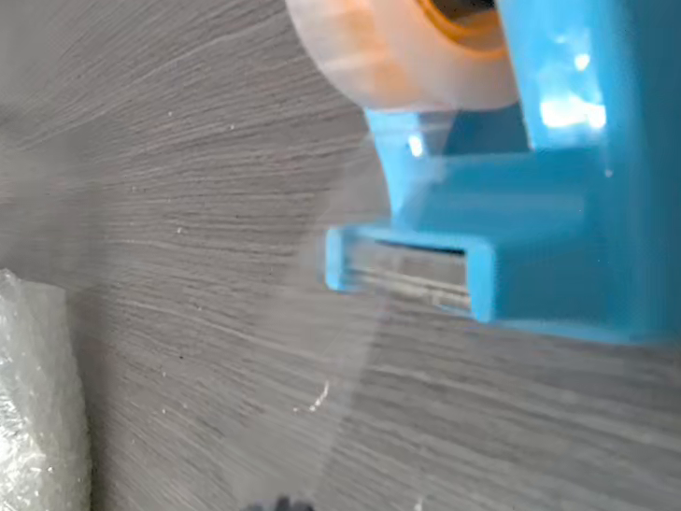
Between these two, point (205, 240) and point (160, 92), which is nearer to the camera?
point (205, 240)

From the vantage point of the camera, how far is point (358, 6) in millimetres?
89

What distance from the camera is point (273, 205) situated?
0.663ft

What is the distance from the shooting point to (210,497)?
0.785ft

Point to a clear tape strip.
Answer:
(341, 367)

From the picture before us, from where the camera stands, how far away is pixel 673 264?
0.10 m

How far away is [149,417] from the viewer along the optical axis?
285mm

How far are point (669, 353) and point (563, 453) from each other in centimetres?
2.8

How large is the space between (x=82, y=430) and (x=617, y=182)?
31.9 cm

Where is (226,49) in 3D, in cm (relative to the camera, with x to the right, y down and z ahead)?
(-4.3, -7.2, 22.5)

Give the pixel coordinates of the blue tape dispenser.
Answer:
[564,18]

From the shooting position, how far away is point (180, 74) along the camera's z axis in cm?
25.6

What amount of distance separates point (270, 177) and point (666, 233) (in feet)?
0.42

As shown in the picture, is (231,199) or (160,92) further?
(160,92)

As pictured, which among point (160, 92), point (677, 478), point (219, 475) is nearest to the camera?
point (677, 478)

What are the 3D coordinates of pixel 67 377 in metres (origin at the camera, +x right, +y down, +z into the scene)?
(-0.146, 0.059, 0.331)

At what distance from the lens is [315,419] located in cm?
18.8

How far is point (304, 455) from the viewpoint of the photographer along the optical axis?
7.62 inches
